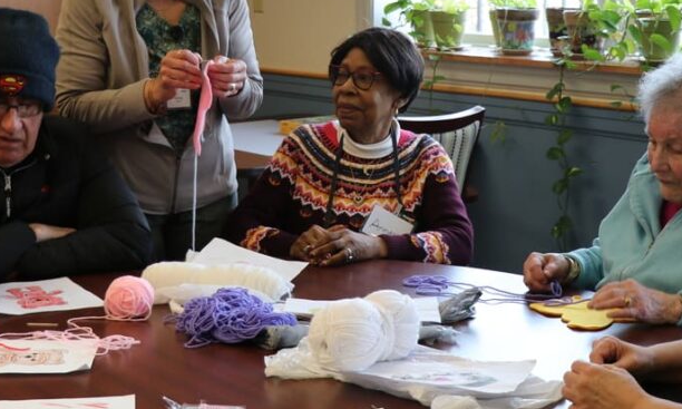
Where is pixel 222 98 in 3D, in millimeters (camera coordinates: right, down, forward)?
(-296, -264, 2782)

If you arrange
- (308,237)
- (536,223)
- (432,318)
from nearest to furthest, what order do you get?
(432,318) → (308,237) → (536,223)

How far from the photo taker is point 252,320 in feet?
6.47

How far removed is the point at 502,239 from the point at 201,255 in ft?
6.67

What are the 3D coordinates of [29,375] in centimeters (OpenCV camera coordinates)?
(-51, 28, 180)

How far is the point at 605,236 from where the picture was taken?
2419mm

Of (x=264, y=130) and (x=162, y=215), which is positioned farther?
(x=264, y=130)

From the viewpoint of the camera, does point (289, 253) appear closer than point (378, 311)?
No

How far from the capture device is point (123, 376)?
1.81 metres

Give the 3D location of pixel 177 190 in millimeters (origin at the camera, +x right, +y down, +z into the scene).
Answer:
(-410, -36, 2804)

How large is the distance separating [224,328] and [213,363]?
0.10 metres

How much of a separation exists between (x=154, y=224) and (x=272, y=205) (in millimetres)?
304

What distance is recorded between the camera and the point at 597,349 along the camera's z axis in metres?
1.83

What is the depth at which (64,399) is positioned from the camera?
67.1 inches

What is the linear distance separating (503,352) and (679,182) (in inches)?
20.9

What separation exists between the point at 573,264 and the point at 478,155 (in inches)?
76.1

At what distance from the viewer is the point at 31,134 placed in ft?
7.90

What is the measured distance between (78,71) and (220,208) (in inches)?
20.1

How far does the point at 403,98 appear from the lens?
9.37 feet

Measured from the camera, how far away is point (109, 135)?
277cm

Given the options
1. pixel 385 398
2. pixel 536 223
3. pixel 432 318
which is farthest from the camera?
pixel 536 223

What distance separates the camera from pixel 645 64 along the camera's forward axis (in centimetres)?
368

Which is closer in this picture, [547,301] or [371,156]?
[547,301]
